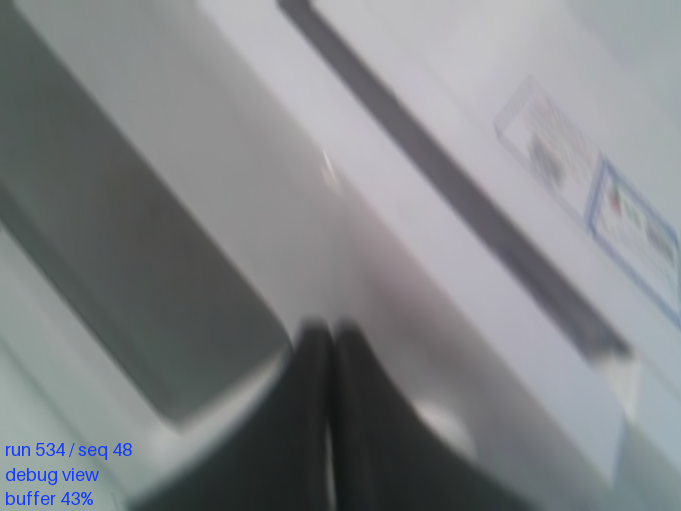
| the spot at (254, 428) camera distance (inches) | 3.0 |
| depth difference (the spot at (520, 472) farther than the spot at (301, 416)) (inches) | 1.4 |
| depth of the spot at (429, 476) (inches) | 2.6 |
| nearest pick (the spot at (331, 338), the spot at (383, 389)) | spot at (383, 389) |
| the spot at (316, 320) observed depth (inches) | 5.1 |
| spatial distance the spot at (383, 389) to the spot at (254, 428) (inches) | 1.0 |
